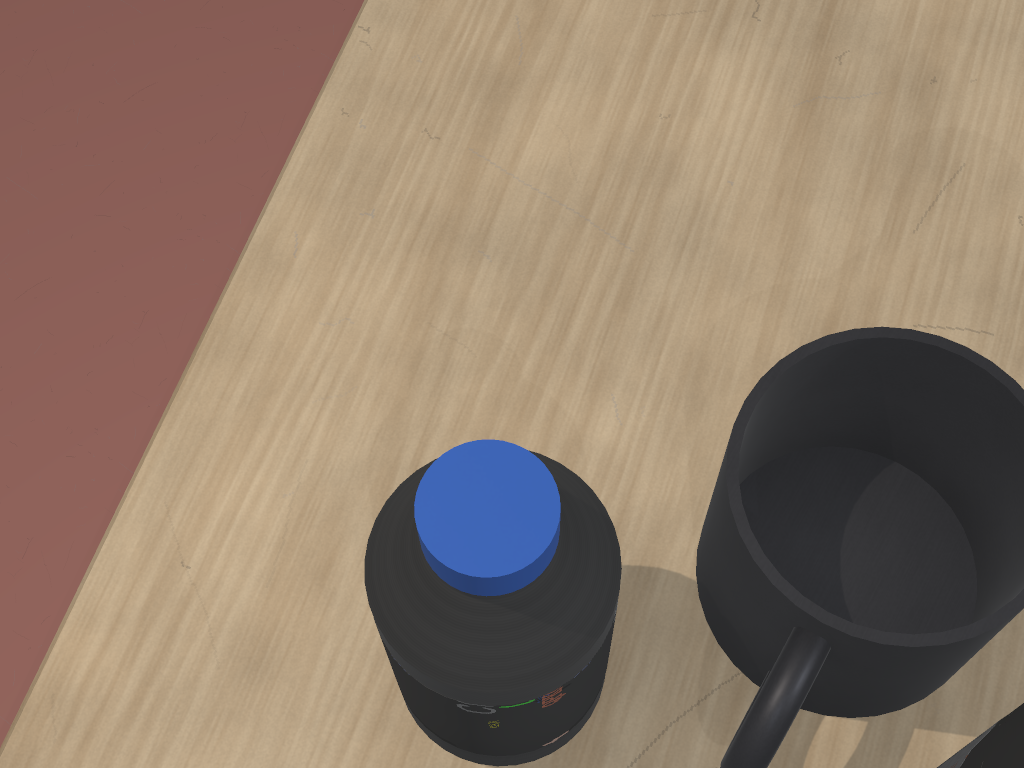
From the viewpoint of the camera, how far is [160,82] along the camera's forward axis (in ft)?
4.478

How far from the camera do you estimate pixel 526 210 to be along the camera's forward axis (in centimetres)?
48.1

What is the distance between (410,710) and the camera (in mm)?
405

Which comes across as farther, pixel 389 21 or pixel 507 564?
pixel 389 21

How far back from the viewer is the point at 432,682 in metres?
0.333

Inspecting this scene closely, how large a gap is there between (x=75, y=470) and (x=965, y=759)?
1.046 meters

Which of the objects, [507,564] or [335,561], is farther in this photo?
[335,561]

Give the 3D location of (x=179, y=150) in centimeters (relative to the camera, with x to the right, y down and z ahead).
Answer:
(-29.7, -20.9, 133.4)

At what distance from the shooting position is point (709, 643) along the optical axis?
16.57 inches

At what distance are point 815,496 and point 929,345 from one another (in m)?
0.075

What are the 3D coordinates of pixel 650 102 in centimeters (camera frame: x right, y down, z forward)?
(4.6, -9.4, 49.8)

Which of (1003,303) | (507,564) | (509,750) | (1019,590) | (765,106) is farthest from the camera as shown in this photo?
(765,106)

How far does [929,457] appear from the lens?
16.69 inches

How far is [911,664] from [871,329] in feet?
0.273

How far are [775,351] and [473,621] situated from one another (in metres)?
0.178

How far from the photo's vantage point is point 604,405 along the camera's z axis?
45.2 cm

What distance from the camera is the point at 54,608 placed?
3.803 feet
